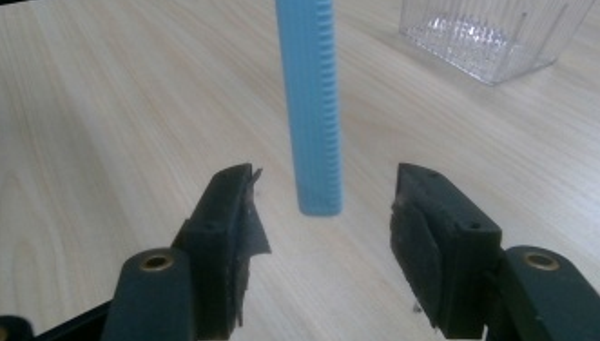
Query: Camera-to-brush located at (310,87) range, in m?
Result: 0.089 meters
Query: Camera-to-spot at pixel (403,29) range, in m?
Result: 0.319 meters
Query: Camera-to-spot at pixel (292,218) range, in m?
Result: 0.186 meters
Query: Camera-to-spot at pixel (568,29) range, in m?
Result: 0.273 meters
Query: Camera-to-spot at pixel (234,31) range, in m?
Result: 0.313 meters
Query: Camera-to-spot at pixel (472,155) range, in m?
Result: 0.224 meters
